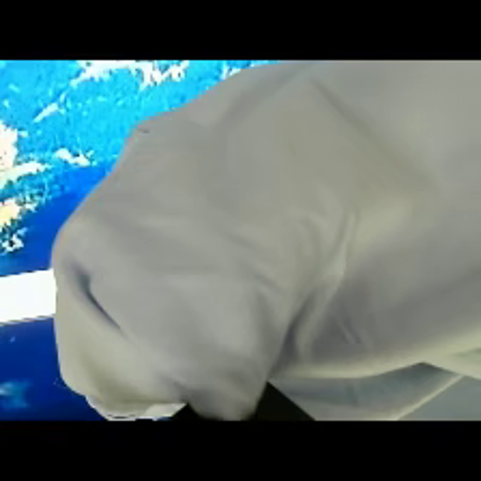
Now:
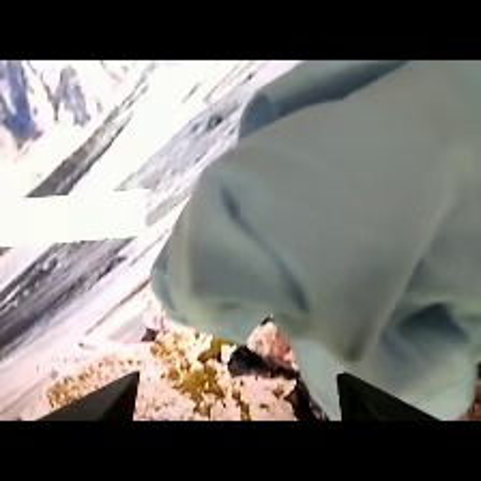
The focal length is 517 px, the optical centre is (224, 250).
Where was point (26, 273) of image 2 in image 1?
out of view
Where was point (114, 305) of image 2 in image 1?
out of view
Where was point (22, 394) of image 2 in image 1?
out of view
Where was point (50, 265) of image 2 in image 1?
out of view
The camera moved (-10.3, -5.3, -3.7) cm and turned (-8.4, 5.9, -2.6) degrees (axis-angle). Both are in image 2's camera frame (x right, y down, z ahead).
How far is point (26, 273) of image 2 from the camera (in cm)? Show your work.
Same point in image 1: out of view, so can't triangulate
Depth: about 29.1 cm
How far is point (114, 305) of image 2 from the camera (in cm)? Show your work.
Same point in image 1: out of view, so can't triangulate
Depth: about 29.9 cm
